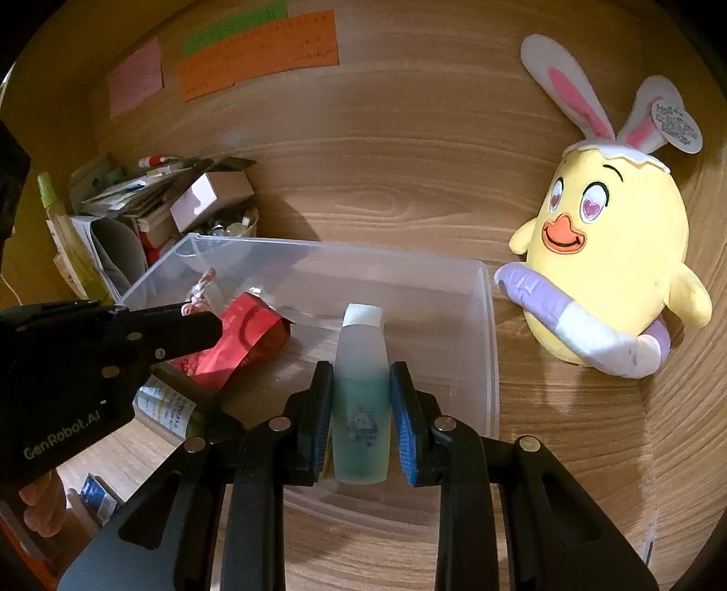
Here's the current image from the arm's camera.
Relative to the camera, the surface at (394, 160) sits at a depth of 251 millimetres.
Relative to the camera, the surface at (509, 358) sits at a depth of 204 millimetres.
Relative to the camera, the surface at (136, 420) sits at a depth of 169 millimetres.
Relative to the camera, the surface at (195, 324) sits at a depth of 119 millimetres.
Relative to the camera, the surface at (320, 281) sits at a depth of 220 millimetres.
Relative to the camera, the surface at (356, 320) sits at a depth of 189 millimetres.
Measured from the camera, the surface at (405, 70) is 186 millimetres away.
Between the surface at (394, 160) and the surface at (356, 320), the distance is 169 millimetres.
